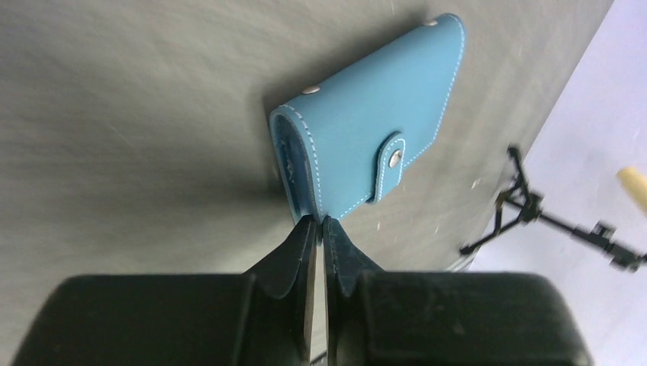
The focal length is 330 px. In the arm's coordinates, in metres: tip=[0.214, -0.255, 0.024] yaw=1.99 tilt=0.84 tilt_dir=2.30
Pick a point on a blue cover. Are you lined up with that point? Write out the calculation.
Blue cover: pixel (342, 127)
Where the gripper would land if lowered vertically: (294, 210)
Error right in the image ≈ 0.004 m
Error up in the image ≈ 0.051 m
Image right, in the arm's axes = (cos(yaw), sin(yaw)) = (cos(1.99), sin(1.99)) = (-0.407, 0.913)
Image up, in the arm's axes = (-sin(yaw), cos(yaw)) = (-0.913, -0.407)
Move = error right × image right + error up × image up = 0.004 × (-0.407, 0.913) + 0.051 × (-0.913, -0.407) = (-0.048, -0.017) m
Goal = tip + move = (0.214, -0.255) + (-0.048, -0.017) = (0.166, -0.272) m
Distance to move = √((-0.048)² + (-0.017)²) = 0.051 m
Lined up (within 0.02 m)? 0.051 ≥ 0.02, so no
